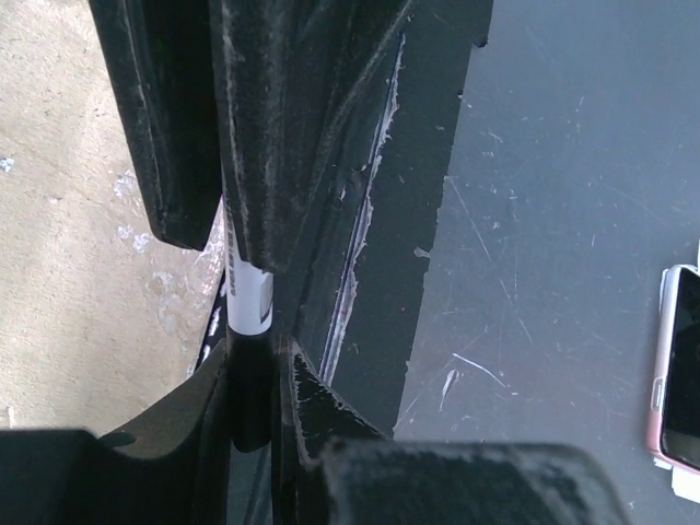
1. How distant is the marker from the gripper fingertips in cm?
5.0
